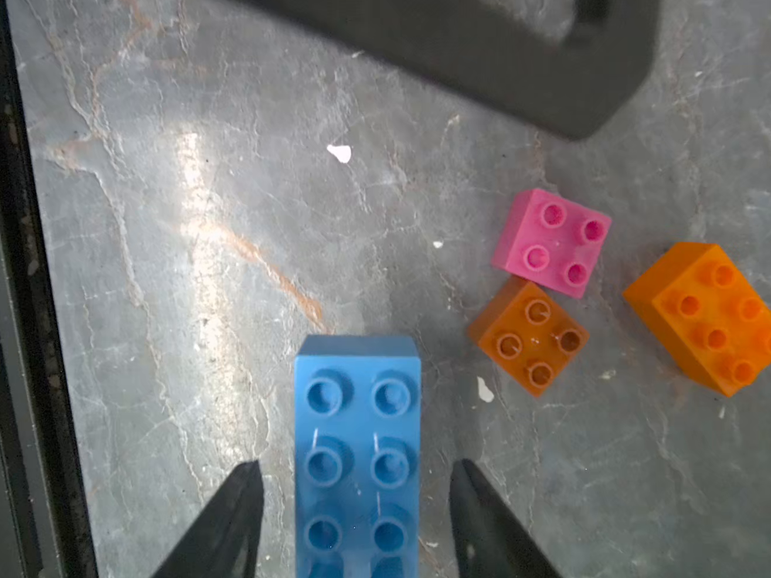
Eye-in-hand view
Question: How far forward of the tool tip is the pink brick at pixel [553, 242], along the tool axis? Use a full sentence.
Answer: Projected onto the approach axis, the distance from the fingertips to the pink brick at pixel [553, 242] comes to 0.075 m.

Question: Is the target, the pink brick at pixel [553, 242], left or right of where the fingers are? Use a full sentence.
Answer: To reach the pink brick at pixel [553, 242], the hand has to go right.

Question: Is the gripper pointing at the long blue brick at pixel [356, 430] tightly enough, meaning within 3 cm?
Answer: Yep

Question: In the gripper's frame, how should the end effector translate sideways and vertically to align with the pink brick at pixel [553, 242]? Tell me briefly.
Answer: Shift 0.075 m right and 0.025 m up.

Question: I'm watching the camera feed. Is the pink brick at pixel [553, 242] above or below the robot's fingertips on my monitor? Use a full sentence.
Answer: In the photo, the pink brick at pixel [553, 242] is above the robot's fingertips.

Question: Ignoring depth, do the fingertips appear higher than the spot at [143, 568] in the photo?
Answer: Yep.

